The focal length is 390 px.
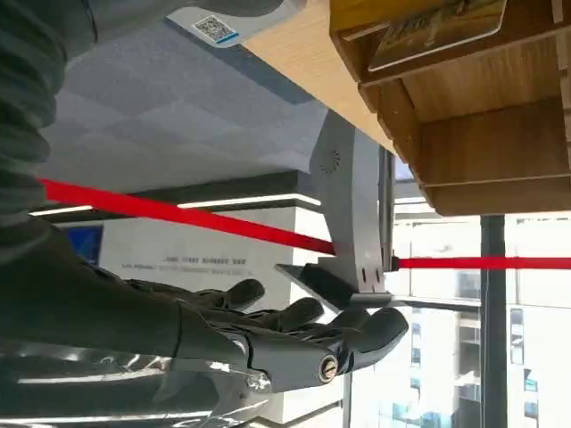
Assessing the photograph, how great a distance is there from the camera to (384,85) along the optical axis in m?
0.250

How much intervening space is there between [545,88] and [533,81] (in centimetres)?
1.0

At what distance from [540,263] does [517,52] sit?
130.0 centimetres

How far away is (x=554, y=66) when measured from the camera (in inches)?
8.78

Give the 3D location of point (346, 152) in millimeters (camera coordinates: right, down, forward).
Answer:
(225, -224, 1411)

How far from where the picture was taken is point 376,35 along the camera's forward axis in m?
0.226

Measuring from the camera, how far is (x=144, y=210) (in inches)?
34.01

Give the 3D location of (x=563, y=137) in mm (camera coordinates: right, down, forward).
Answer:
(175, -48, 232)

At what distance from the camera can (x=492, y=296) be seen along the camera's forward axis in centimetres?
312.1

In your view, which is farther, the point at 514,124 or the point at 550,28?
the point at 514,124

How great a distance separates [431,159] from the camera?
28.6 centimetres

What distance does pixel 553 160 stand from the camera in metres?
0.232

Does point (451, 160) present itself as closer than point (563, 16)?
No

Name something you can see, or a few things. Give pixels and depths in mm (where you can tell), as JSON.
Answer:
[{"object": "tray", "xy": [498, 116], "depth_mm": 263}, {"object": "card", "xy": [435, 27]}]

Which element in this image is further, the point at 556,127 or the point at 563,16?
the point at 556,127

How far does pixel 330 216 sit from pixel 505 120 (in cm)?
114.0

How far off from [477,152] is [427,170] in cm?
3.7

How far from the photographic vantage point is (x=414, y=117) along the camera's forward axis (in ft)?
0.945
